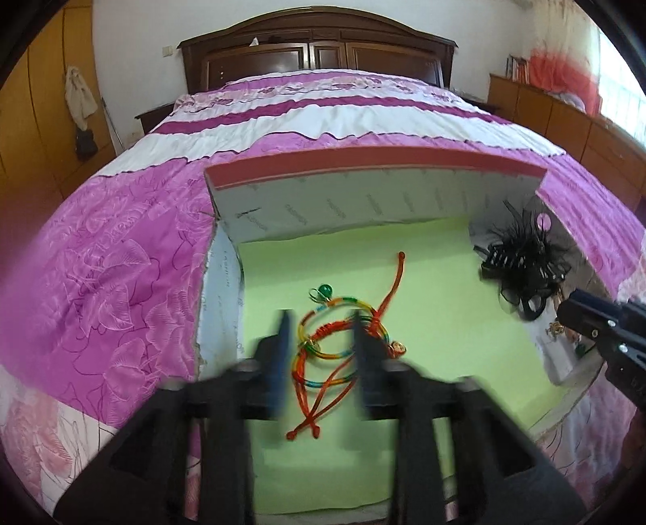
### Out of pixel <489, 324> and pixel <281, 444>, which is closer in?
pixel <281, 444>

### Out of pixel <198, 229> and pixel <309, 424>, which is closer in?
pixel <309, 424>

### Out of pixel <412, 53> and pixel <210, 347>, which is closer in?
pixel <210, 347>

